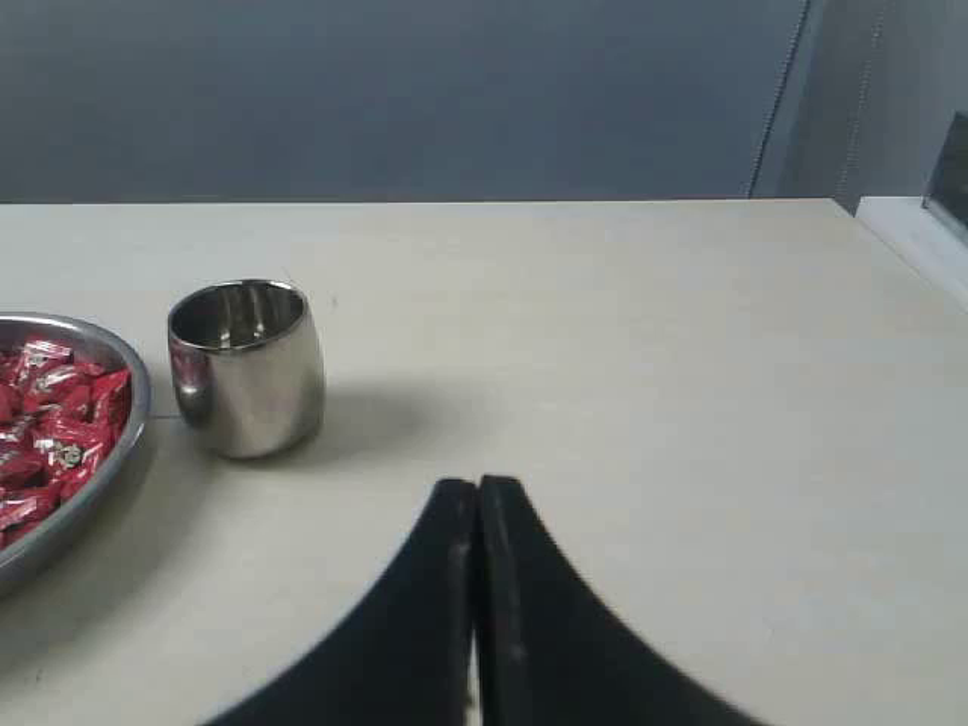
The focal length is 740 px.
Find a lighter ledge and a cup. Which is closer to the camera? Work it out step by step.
Lighter ledge: at (923, 241), depth ≈ 60.6 cm
Cup: at (247, 371), depth ≈ 34.5 cm
Comparison: 34.5 < 60.6
Closer to the camera: cup
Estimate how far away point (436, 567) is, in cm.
8.7
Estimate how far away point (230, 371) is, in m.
0.34
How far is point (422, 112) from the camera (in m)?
0.90
